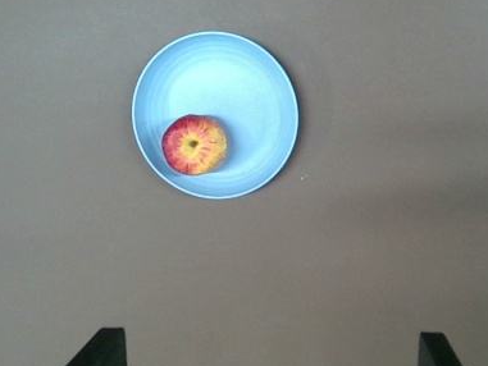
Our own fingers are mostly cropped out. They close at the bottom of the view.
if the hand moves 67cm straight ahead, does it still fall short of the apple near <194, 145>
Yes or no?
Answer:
no
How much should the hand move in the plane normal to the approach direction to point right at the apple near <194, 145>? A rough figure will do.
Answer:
left: 0.12m and up: 0.06m
